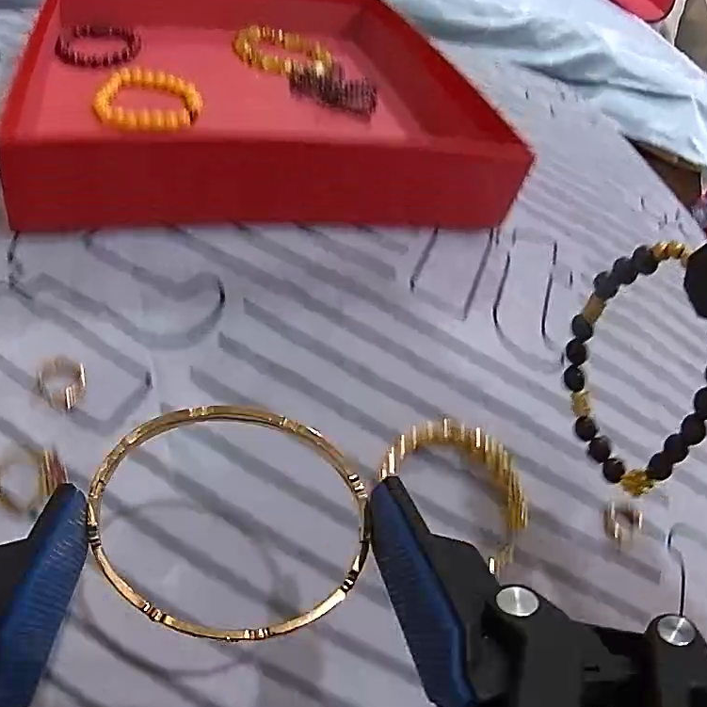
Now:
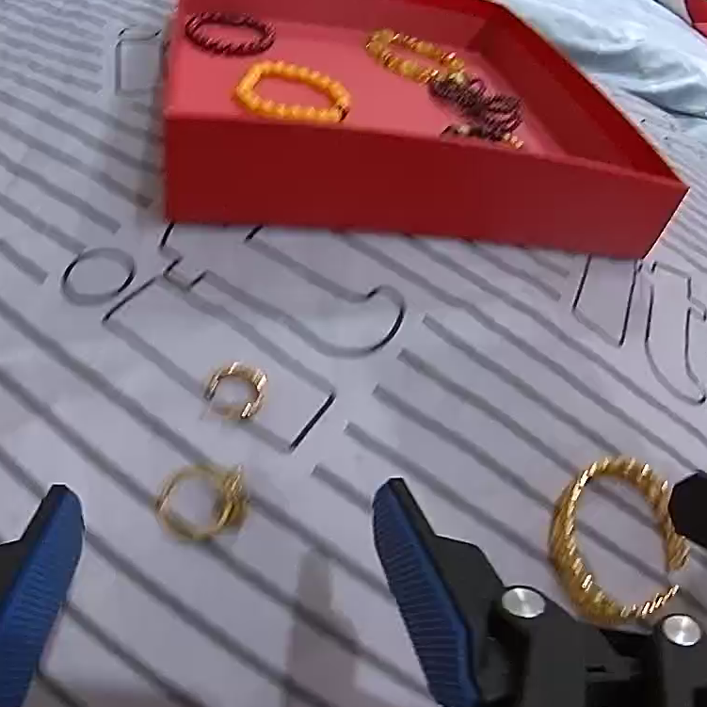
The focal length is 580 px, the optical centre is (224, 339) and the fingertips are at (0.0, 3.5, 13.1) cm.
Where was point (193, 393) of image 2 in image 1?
[24, 386]
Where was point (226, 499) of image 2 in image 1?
[46, 476]
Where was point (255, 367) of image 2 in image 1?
[76, 359]
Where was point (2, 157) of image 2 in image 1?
out of view
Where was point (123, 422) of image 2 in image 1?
out of view
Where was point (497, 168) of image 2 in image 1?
[331, 158]
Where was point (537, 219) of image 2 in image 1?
[375, 201]
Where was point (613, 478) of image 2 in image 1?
[444, 445]
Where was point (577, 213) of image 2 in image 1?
[418, 192]
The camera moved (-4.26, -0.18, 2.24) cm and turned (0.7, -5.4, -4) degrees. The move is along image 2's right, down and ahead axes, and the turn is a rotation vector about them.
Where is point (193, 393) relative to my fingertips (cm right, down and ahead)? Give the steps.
Match in image 1: (24, 386)
Lens distortion: too large to triangulate
Depth by eye ≈ 17.7 cm
Right of the camera = (x - centre x) · depth / focal length = (193 - 224) · 17.7 / 580 = -0.9 cm
Down from the camera = (y - centre y) · depth / focal length = (393 - 339) · 17.7 / 580 = 1.6 cm
Offset = (right, down, depth) - fingertips = (-0.9, 1.6, 17.7) - (0.0, 3.5, 13.1) = (-0.9, -1.9, 4.6) cm
Between the fingers? no
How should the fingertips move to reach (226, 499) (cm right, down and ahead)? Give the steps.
Match in image 1: (46, 476)
Lens distortion: too large to triangulate
Depth by eye ≈ 15.6 cm
Right of the camera = (x - centre x) · depth / focal length = (226 - 224) · 15.6 / 580 = 0.1 cm
Down from the camera = (y - centre y) · depth / focal length = (499 - 339) · 15.6 / 580 = 4.3 cm
Offset = (right, down, depth) - fingertips = (0.1, 4.3, 15.6) - (0.0, 3.5, 13.1) = (0.1, 0.8, 2.5) cm
Between the fingers? no
